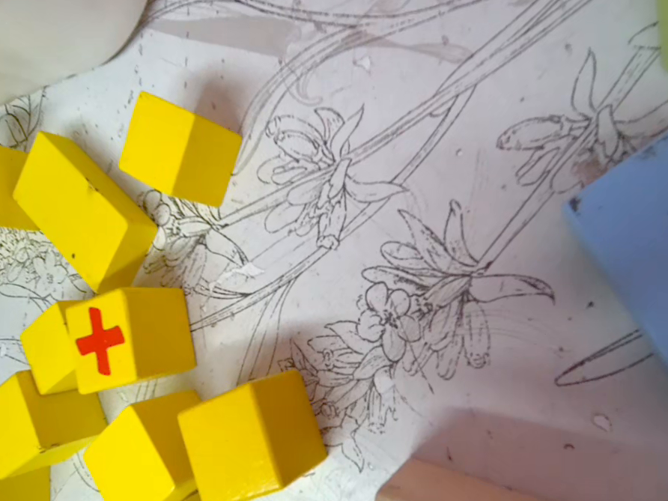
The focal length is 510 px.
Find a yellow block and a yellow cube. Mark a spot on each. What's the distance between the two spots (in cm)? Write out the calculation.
Yellow block: at (73, 201), depth ~ 19.1 cm
Yellow cube: at (252, 434), depth ~ 14.2 cm
Gap across the image ~ 10.4 cm
Depth gap = 19.1 - 14.2 = 4.9 cm
Distance = sqrt(gap across the image**2 + depth gap**2) = sqrt(10.4**2 + 4.9**2) = 11.5 cm
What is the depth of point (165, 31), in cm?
18.9
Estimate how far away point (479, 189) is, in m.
0.143
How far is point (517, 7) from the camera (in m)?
0.137
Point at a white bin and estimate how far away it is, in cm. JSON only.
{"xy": [33, 7], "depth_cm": 15.7}
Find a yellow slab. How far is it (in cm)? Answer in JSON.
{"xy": [138, 463], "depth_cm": 16.1}
